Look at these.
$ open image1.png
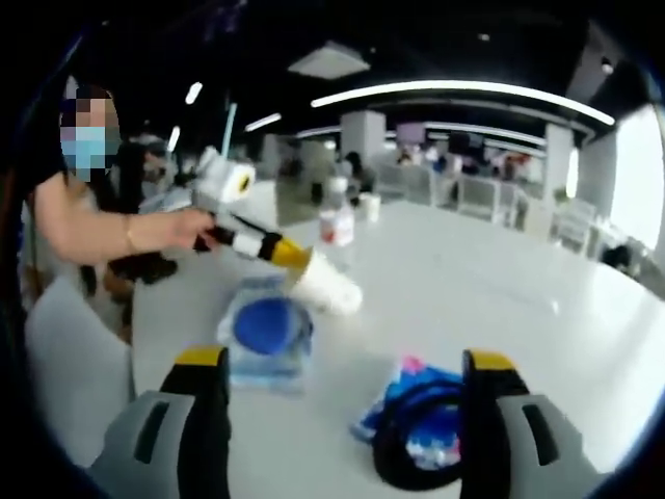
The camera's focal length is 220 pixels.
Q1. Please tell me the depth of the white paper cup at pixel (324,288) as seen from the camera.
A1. 26 cm.

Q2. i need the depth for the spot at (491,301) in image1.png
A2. 33 cm.

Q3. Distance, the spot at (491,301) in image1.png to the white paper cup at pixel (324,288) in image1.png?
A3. 30 cm.

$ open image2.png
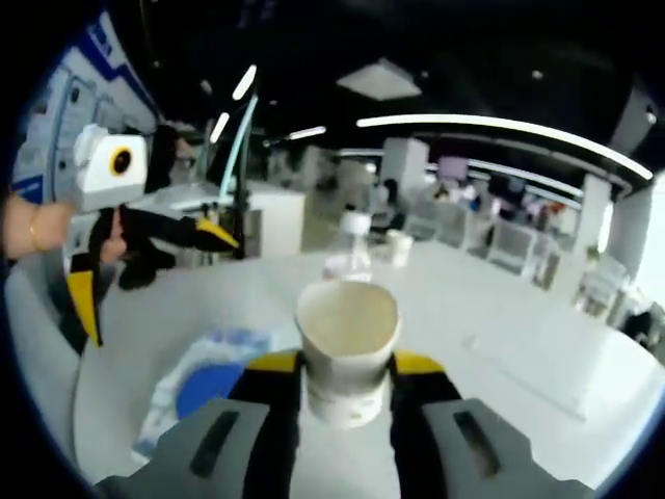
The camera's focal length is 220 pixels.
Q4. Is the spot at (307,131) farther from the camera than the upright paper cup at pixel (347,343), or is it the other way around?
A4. The spot at (307,131).

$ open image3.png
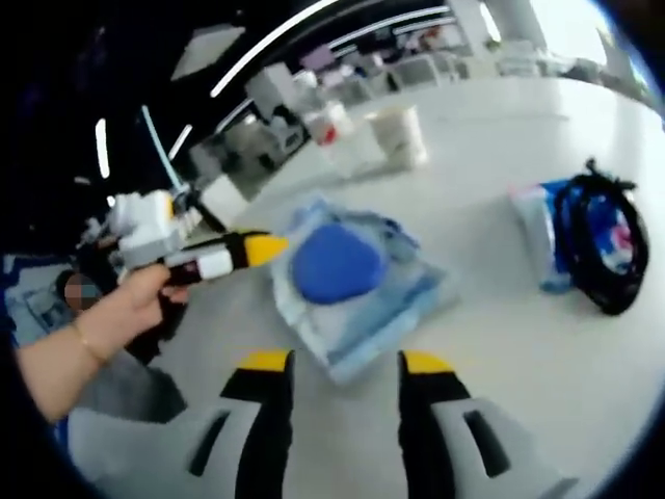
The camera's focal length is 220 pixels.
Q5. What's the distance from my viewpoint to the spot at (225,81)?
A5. 322 cm.

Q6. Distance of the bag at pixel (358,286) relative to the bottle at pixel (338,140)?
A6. 22 cm.

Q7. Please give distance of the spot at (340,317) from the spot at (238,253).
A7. 13 cm.

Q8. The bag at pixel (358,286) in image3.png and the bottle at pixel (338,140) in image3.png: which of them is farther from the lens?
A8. The bottle.

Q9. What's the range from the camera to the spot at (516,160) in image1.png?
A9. 358 cm.

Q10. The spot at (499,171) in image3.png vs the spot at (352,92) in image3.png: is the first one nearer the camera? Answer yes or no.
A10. Yes.

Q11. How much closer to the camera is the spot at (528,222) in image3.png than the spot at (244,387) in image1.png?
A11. 6 cm.

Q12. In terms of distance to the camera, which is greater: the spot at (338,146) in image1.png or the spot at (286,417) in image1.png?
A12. The spot at (338,146) in image1.png.

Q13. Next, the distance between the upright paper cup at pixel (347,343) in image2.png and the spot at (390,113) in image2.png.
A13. 484 cm.

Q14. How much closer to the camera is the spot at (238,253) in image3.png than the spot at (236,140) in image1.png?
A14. 431 cm.

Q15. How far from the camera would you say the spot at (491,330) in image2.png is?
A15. 34 cm.

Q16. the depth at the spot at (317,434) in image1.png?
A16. 15 cm.

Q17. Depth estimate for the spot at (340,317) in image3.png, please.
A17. 16 cm.

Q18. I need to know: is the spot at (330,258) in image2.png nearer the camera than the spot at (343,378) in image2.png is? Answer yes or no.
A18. No.

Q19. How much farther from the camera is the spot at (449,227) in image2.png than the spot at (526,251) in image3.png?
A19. 211 cm.

